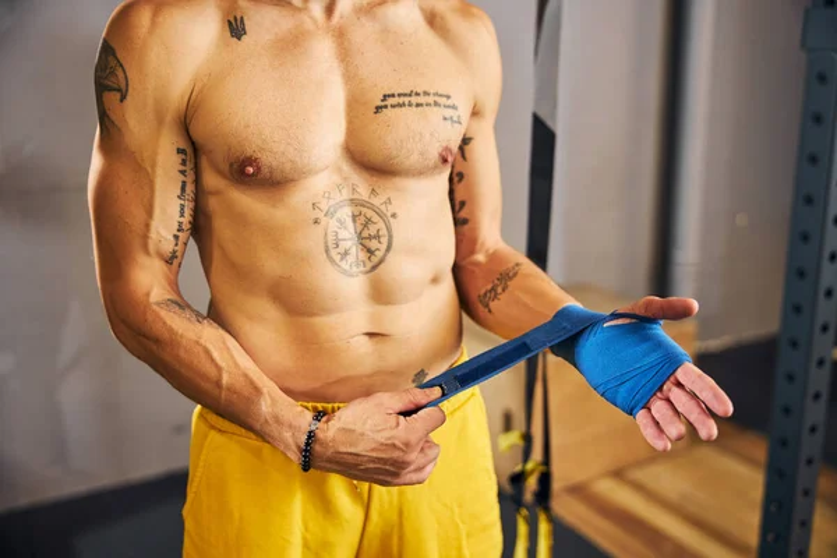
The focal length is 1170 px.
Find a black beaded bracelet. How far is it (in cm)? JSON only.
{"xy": [310, 441], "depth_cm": 120.0}
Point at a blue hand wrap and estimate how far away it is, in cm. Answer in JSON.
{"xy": [621, 356], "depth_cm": 121.2}
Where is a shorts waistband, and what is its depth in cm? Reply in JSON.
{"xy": [329, 408], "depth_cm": 129.2}
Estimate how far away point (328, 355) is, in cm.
129.9
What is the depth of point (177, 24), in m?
1.192
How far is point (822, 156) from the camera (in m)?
1.527
